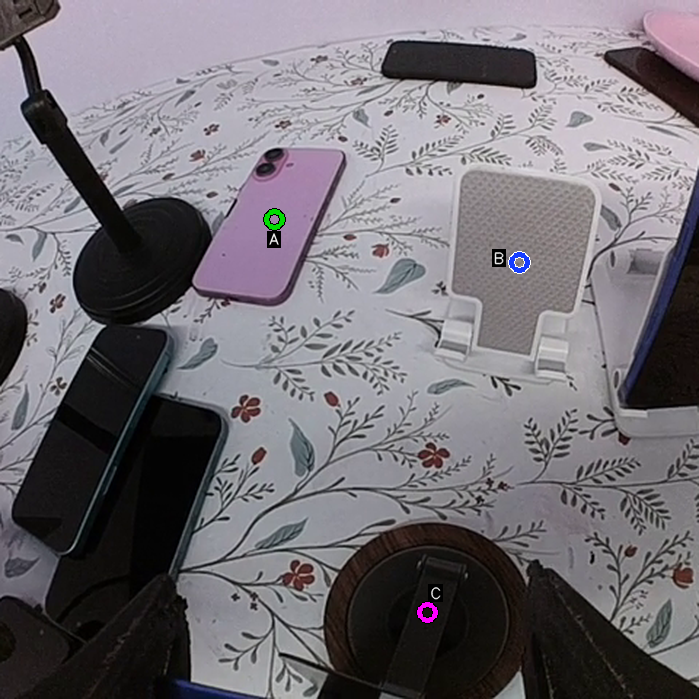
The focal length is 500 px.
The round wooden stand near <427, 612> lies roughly 104 mm from the fingertips.
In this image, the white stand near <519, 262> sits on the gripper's right.
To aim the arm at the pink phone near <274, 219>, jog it 51 mm left and 25 mm up.
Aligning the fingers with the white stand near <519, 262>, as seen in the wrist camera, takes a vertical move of 30 mm up.
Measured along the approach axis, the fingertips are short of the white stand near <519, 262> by 147 mm.
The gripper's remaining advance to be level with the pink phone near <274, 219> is 275 mm.
